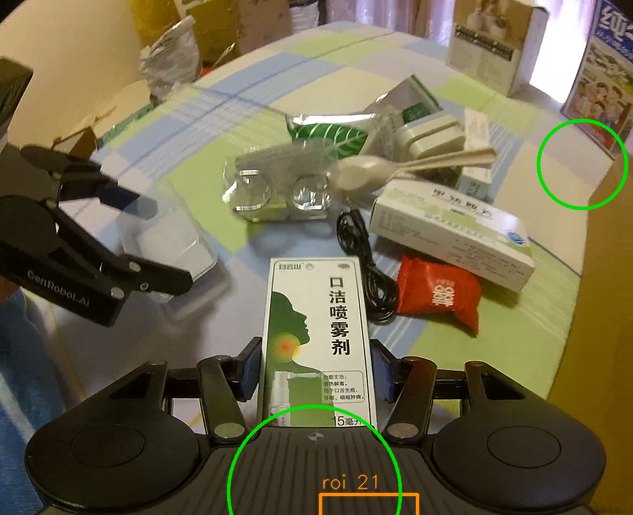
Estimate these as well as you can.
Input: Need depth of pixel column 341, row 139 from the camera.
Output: Depth: 0.23 metres.
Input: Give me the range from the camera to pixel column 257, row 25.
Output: Roughly 0.87 metres from the viewpoint.
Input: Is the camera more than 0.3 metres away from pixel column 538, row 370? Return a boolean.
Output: false
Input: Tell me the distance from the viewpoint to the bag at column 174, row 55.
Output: 0.80 metres.
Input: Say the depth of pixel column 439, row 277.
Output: About 0.18 metres from the camera.
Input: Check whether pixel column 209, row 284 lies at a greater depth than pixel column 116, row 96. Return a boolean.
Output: false
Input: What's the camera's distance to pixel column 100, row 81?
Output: I'd estimate 0.99 metres.
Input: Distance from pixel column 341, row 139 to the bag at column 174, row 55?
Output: 1.06 metres
